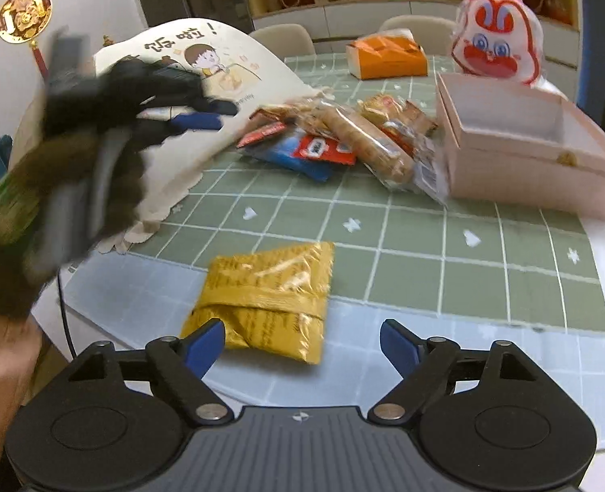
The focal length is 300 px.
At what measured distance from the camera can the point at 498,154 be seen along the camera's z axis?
204mm

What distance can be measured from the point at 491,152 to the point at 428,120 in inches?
6.05

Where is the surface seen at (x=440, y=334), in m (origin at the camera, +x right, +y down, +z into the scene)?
(0.087, 0.055, 0.170)

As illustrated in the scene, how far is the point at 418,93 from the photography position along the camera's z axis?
461 mm

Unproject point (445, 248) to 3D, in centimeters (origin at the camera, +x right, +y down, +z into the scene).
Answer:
(11.1, 0.1, 21.6)

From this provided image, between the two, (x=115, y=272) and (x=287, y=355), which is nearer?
(x=287, y=355)

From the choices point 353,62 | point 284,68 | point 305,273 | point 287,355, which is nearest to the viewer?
point 287,355

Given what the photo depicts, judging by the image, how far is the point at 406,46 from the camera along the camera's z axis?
0.514 m

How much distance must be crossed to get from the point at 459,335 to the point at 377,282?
0.070 metres

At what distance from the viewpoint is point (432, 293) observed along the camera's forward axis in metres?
0.193

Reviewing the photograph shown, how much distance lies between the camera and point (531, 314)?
0.159 metres

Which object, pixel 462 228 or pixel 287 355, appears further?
pixel 462 228

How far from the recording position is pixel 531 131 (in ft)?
1.044

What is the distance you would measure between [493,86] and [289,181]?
313mm

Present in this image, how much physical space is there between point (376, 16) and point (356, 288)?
1.468 metres

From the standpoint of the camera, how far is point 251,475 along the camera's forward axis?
0.038 meters

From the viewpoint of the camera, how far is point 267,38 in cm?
123.8
